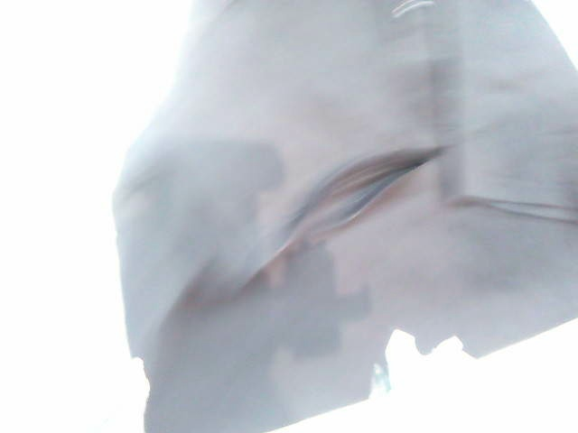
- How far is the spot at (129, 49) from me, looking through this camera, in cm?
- 23.4 cm
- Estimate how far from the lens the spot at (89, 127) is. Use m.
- 0.224 m
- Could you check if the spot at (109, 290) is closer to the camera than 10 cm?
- no
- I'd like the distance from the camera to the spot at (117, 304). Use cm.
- 22.4 cm
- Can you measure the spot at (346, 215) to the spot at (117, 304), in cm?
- 15.0 cm
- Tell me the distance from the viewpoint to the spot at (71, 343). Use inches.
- 8.4 in
